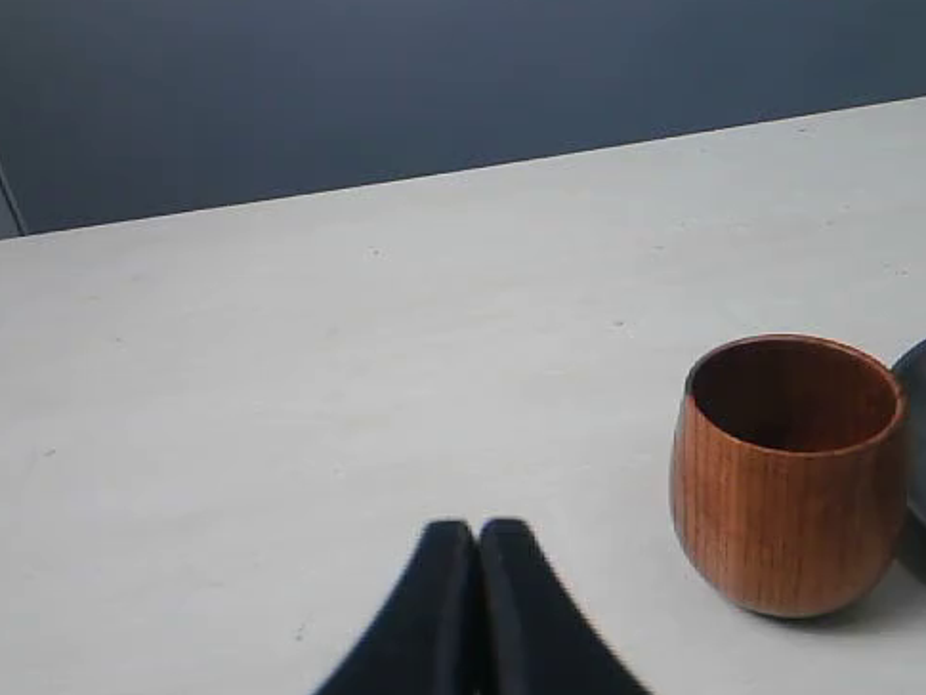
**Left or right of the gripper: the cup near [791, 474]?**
right

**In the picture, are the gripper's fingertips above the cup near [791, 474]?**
no

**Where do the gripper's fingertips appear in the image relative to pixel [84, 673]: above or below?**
above

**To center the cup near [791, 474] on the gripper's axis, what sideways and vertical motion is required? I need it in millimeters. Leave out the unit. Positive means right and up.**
97, -66

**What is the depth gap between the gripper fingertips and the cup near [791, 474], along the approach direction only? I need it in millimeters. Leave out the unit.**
152

